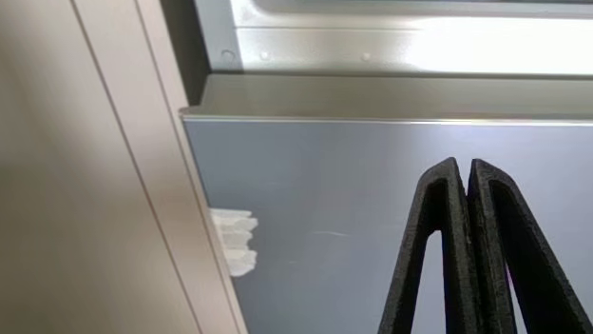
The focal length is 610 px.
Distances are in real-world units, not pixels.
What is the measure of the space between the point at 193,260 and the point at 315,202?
0.906 feet

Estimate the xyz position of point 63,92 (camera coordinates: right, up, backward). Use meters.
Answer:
(-0.206, 0.066, -0.608)

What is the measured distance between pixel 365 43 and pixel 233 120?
124 mm

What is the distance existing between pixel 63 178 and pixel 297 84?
305 millimetres

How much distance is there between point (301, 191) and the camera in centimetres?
53.5

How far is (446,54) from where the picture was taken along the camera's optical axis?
50.3 centimetres

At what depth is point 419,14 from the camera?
490 millimetres

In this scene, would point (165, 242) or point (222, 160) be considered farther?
point (165, 242)

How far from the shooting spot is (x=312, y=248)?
1.913 ft

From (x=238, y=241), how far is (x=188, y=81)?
15.2cm

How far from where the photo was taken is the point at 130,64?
576 mm

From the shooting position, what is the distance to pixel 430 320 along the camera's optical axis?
0.600m

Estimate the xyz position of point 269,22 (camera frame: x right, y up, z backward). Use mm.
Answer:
(-19, 115, -512)

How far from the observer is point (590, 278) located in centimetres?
57.3

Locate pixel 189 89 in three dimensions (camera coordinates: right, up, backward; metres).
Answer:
(-0.094, 0.070, -0.593)

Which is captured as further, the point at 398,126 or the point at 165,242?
the point at 165,242

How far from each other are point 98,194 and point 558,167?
47.4 centimetres

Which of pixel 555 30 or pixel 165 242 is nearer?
pixel 555 30

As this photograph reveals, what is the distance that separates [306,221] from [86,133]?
9.34 inches

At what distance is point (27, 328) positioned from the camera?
91.4cm

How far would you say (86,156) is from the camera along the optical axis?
663mm
